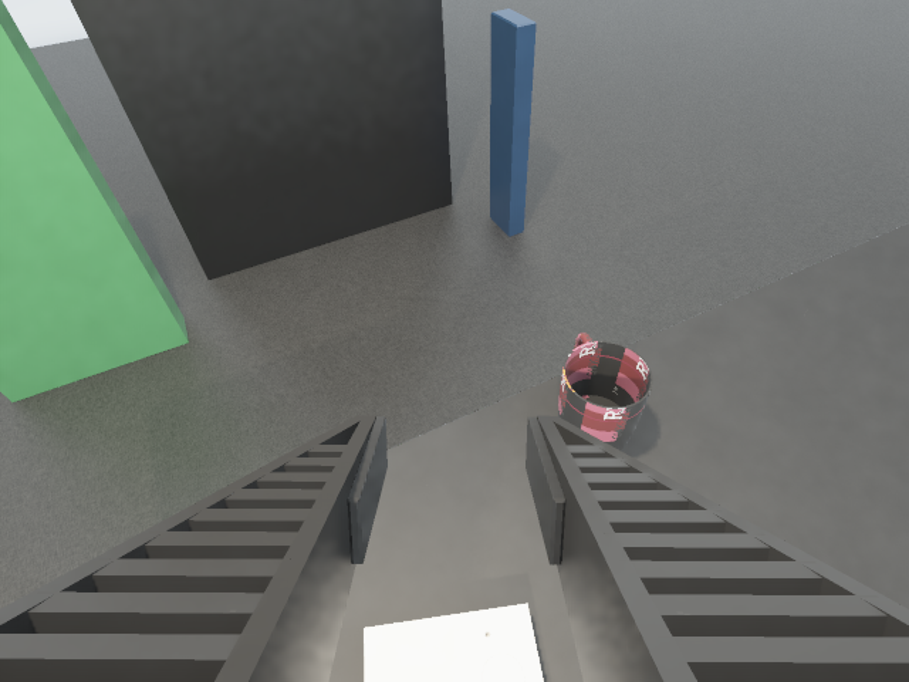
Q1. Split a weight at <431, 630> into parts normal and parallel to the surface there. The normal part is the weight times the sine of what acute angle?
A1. 90°

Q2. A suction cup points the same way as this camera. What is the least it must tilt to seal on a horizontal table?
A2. 43°

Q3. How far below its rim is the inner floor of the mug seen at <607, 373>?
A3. 78 millimeters

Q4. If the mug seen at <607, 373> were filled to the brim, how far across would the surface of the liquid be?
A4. 75 millimeters

